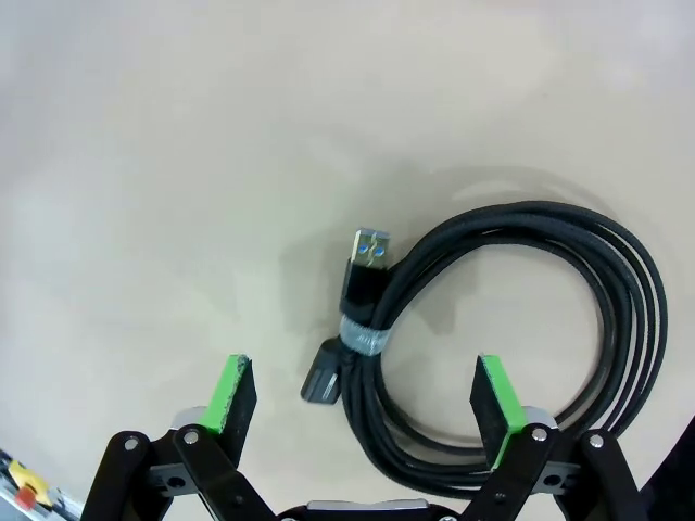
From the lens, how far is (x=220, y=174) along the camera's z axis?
0.16 meters

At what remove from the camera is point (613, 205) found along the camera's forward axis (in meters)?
0.14

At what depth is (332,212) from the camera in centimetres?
15.7

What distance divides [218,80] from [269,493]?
0.747 feet

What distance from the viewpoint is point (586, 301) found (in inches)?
6.17

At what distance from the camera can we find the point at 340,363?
6.40 inches

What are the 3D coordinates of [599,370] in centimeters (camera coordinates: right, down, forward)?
(12.5, 5.0, 16.4)

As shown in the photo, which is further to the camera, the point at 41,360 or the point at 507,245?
the point at 41,360

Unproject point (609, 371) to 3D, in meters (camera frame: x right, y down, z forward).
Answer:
(0.131, 0.051, 0.163)

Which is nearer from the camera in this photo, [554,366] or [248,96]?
[248,96]

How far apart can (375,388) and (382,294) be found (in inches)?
1.76

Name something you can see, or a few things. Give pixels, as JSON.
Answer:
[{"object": "coiled cable", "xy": [512, 338]}]

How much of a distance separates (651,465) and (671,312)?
12.0 centimetres

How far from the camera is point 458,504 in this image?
200 mm

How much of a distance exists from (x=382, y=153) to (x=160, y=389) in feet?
0.56

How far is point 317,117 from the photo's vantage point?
0.15 meters

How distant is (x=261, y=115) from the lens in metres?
0.15
